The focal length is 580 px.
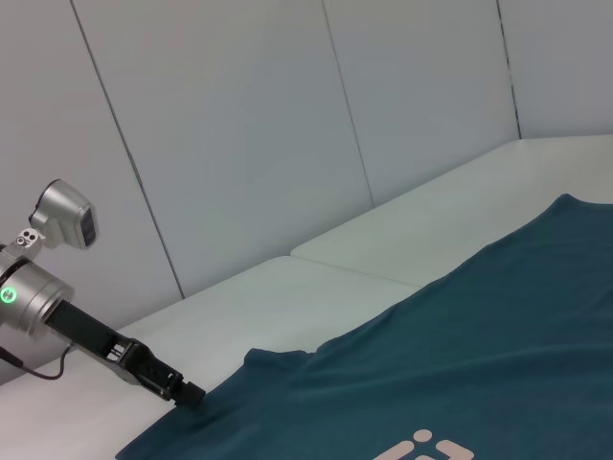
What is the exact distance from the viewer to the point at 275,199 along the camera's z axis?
3.218ft

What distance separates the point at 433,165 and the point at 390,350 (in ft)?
2.142

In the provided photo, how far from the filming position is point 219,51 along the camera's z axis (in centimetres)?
90.9

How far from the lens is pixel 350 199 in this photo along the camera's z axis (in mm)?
1057

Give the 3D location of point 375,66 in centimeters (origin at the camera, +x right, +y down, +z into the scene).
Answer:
(11.5, -29.9, 105.1)

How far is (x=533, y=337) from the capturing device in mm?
512

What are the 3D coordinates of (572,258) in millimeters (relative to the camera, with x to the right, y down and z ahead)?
(281, 28, 632)

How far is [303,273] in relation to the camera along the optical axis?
84.4 centimetres

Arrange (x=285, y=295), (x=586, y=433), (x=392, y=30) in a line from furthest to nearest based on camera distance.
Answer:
(x=392, y=30) > (x=285, y=295) > (x=586, y=433)

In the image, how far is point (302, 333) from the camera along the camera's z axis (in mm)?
655

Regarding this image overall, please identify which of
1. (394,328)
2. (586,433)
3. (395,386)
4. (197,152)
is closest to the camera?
(586,433)

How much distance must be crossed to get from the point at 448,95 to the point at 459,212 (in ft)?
1.102

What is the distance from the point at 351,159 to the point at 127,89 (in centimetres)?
39.9

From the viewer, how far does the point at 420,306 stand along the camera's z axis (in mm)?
629

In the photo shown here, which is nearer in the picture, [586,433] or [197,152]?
[586,433]

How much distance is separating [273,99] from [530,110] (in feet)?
1.828

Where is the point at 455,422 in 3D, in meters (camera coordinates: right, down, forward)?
(0.107, 0.141, 0.435)

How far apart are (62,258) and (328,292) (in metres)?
0.386

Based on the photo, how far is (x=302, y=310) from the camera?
28.20 inches

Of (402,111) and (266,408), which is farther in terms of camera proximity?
(402,111)

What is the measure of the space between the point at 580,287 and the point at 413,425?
0.242 m

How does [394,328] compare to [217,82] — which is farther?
[217,82]

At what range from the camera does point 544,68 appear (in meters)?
1.129
